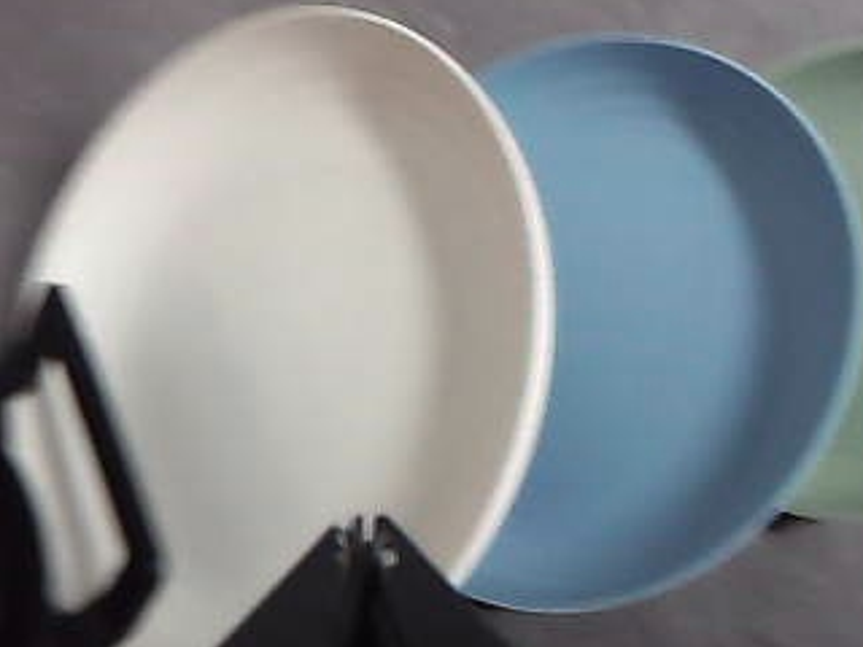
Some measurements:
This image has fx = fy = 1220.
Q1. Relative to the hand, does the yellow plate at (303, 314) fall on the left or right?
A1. Left

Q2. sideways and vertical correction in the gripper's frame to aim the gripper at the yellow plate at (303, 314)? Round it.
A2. Left 0.02 m and down 0.06 m

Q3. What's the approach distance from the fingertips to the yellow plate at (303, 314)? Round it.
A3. About 0.24 m

